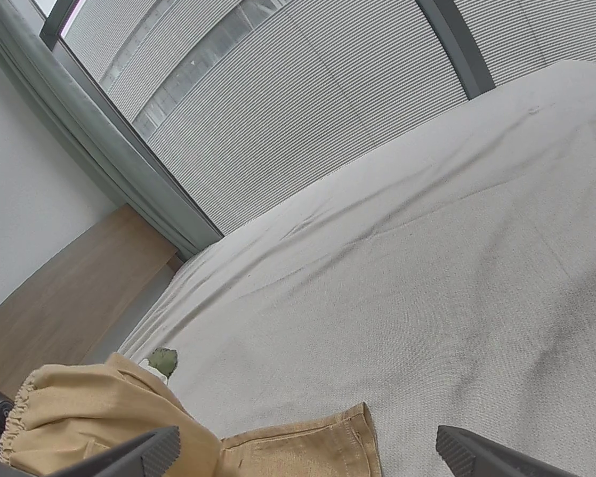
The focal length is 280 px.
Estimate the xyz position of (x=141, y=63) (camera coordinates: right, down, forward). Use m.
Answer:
(-0.753, -0.882, 1.165)

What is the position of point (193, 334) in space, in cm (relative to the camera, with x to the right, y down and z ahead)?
(-24.2, 21.3, 58.6)

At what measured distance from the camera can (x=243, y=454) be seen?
218mm

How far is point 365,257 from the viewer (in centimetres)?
40.6

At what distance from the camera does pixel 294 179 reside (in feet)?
4.186

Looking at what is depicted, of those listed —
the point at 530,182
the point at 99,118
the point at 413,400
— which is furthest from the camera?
the point at 99,118

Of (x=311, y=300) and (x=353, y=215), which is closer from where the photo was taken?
(x=311, y=300)

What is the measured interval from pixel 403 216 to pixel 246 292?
13.98 inches

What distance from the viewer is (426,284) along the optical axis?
11.11 inches

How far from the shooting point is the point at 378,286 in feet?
1.090

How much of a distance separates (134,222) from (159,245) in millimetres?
185

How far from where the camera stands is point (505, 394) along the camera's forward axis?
0.456ft

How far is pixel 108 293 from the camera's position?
42.36 inches

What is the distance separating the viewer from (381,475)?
5.49 inches

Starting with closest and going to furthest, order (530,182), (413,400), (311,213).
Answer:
(413,400), (530,182), (311,213)

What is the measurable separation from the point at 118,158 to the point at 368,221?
4.234 ft

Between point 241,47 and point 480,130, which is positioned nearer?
point 480,130

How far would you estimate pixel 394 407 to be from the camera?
7.28 inches

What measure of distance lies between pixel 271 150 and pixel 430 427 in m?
1.229

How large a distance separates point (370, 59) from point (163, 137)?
102.0 centimetres

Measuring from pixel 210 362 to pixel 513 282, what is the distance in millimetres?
454

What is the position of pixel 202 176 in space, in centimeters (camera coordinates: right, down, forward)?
(-48.0, -32.4, 138.1)

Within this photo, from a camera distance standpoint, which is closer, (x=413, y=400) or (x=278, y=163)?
(x=413, y=400)
